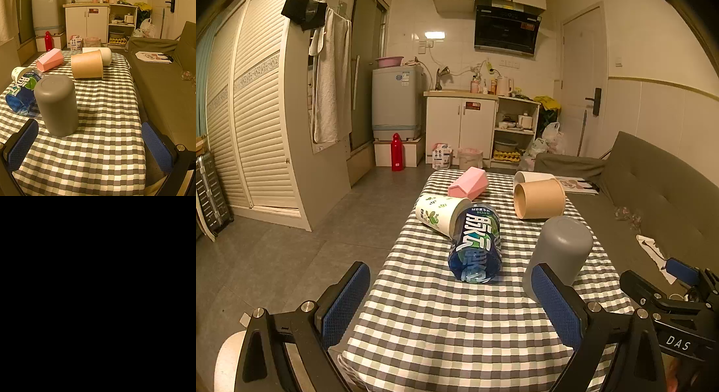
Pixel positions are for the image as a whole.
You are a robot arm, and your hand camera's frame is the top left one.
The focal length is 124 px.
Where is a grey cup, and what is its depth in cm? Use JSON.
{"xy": [57, 105], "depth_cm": 17.7}
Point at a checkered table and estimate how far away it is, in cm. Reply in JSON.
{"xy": [100, 150], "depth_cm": 19.4}
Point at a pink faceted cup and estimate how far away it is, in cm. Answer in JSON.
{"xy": [50, 60], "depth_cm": 41.4}
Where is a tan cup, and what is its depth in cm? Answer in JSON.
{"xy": [87, 67], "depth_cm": 34.3}
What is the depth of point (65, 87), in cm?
18.3
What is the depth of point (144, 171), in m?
0.15
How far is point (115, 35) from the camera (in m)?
2.03
